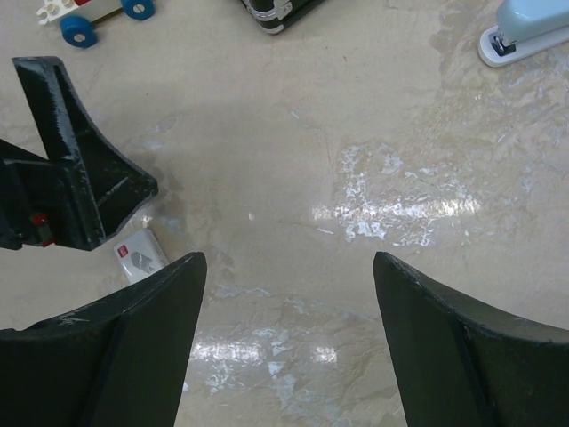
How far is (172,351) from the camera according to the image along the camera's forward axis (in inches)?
4.33

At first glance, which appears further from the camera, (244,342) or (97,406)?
(244,342)

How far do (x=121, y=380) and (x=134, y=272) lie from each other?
0.220 metres

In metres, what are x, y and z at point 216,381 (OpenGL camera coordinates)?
(-0.059, -0.128, -0.274)

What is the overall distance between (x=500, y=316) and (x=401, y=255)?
0.183 meters

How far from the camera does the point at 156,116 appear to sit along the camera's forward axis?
0.312 m

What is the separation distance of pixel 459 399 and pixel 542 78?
0.275 meters

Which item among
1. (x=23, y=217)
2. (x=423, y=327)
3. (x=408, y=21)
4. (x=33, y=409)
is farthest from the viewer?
(x=408, y=21)

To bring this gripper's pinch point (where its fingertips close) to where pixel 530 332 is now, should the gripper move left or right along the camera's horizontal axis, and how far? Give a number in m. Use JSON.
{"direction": "right", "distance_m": 0.047}

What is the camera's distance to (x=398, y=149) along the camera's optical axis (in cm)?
27.0

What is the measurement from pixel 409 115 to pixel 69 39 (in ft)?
1.031

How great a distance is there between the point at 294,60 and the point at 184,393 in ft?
0.946

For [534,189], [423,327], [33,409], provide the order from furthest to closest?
1. [534,189]
2. [423,327]
3. [33,409]

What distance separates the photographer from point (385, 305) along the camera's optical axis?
13.3 centimetres

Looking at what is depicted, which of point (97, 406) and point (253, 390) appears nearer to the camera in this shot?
point (97, 406)

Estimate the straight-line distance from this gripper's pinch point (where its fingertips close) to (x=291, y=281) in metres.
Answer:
0.127

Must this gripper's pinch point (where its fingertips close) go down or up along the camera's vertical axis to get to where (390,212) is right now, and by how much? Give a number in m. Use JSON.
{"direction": "up", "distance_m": 0.023}

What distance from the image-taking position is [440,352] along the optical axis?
0.276 ft

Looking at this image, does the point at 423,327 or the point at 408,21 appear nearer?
the point at 423,327

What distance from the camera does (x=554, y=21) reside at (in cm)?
22.1

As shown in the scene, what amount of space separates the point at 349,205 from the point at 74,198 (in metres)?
0.183

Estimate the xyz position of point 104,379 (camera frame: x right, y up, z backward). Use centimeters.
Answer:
(-3.8, -3.3, -7.1)

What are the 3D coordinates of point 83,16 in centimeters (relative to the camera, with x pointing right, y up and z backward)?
(-19.1, 18.6, -31.7)

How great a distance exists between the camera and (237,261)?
282 mm

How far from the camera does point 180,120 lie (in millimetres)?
307

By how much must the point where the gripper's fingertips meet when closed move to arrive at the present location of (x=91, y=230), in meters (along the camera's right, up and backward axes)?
(-0.110, 0.011, -0.043)

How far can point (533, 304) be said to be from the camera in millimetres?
240
